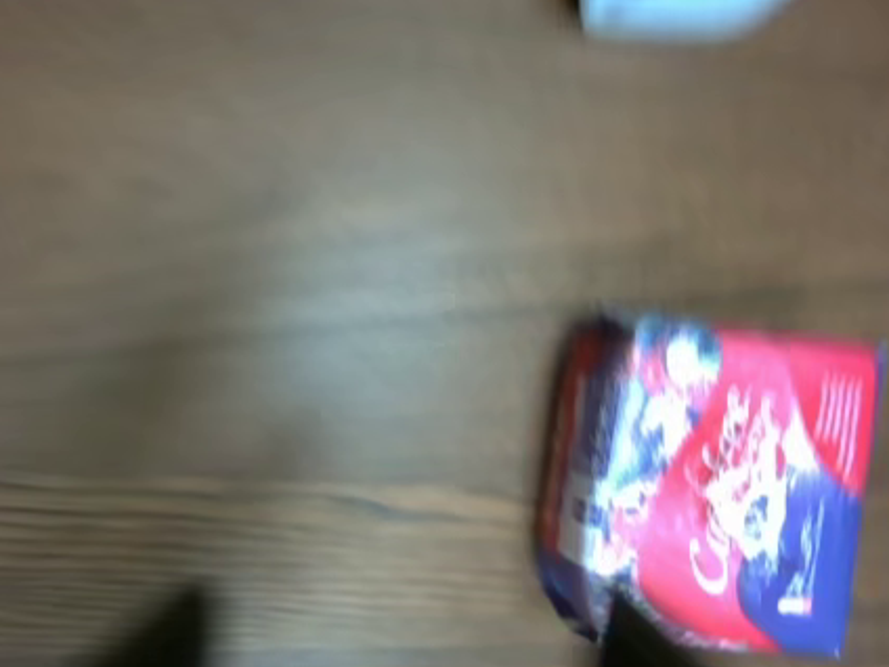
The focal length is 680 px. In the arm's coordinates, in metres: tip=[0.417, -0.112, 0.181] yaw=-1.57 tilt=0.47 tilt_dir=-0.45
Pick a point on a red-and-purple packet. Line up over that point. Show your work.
Red-and-purple packet: pixel (711, 454)
Where the gripper would land: (286, 437)
Gap right in the image: about 0.155 m
Gap up in the image: about -0.002 m
Image right, in the arm's axes = (cos(yaw), sin(yaw)) = (cos(-1.57), sin(-1.57)) = (0.001, -1.000)
Image up, in the arm's axes = (-sin(yaw), cos(yaw)) = (1.000, 0.001)
Move = gap right * image right + gap up * image up = 0.155 * (0.001, -1.000) + (-0.002) * (1.000, 0.001) = (-0.002, -0.155) m
Goal = tip + move = (0.417, -0.112) + (-0.002, -0.155) = (0.415, -0.267) m
Length of the move = sqrt((-0.002)^2 + (-0.155)^2) = 0.155 m
Lined up to begin with (within 0.02 m)? 0.155 >= 0.02, so no
